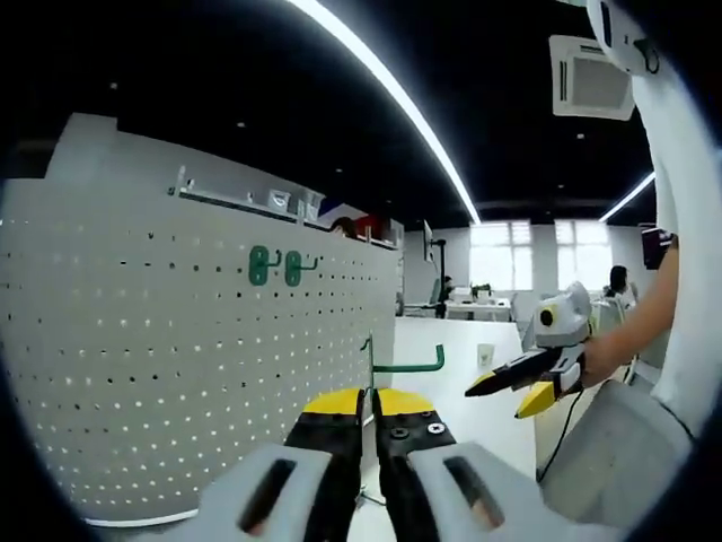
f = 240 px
distance camera the spot at (455, 188)
Report lengths in meters. Answer in JSON.
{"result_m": 3.49}
Is it the spot at (363, 472) or the spot at (186, 159) that's closer to the camera? Answer in JSON.
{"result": "spot at (363, 472)"}
Depth check: which is nearer the camera, the spot at (387, 96) or the spot at (310, 394)? Answer in JSON.
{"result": "spot at (310, 394)"}
Depth order question: does the spot at (505, 256) come after the spot at (194, 434) going away from the camera? Answer in JSON.
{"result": true}
How far apart, point to point, are the spot at (194, 434) and the spot at (455, 188)? Report lengths in meters. Answer in JSON.
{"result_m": 4.04}
